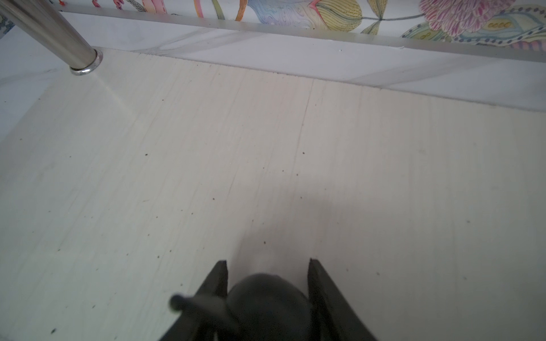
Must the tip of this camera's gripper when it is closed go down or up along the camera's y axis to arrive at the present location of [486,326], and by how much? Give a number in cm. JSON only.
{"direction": "down", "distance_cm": 1.8}

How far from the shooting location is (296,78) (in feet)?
0.49

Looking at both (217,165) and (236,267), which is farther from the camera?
(217,165)

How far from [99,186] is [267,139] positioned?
0.390 feet

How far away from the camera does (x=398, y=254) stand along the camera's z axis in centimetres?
9.8

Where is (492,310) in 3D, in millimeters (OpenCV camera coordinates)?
(102, 64, 86)

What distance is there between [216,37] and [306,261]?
0.969 feet

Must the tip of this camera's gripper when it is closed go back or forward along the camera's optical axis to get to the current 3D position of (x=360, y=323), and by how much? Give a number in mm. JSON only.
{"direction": "back", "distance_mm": 36}

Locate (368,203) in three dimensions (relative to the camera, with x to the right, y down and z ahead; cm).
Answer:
(5.9, 2.3, 10.9)

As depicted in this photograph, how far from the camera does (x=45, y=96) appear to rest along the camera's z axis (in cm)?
17.1

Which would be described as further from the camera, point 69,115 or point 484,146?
point 69,115

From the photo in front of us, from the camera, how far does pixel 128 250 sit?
11.3 cm

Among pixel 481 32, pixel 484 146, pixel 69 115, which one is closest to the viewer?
pixel 484 146

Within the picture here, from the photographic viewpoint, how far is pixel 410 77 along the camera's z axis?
21.8 cm

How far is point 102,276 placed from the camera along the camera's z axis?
0.357ft

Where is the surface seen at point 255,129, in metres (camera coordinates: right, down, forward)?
(-0.007, -0.020, 0.135)

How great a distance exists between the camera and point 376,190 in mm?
111

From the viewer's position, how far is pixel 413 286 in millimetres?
93

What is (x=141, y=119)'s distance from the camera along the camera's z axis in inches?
5.88

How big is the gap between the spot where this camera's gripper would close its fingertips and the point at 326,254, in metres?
0.03

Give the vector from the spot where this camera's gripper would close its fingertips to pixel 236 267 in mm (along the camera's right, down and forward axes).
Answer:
(-15, 4, 9)

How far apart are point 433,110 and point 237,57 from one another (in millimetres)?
224

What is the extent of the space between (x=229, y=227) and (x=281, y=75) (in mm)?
112

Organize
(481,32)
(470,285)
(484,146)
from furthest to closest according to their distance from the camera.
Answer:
(481,32), (484,146), (470,285)

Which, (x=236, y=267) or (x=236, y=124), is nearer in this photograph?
(x=236, y=267)

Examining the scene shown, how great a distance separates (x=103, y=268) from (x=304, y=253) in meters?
0.12

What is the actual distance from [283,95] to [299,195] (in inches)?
2.82
